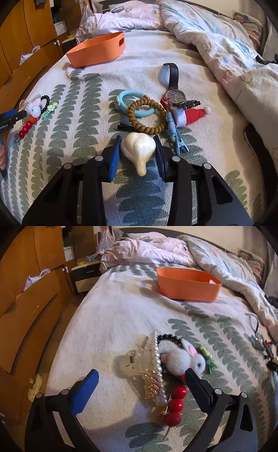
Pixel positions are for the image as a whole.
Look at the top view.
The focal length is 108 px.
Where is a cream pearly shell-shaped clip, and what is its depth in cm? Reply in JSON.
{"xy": [139, 150], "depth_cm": 9.1}
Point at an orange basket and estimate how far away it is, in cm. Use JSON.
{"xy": [96, 50], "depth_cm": 24.8}
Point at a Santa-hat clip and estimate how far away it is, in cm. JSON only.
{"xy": [191, 113], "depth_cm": 13.5}
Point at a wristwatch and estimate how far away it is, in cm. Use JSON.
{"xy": [175, 96], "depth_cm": 18.0}
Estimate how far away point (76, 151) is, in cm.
12.5
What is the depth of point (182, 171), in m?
0.062
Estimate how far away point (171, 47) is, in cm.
34.5
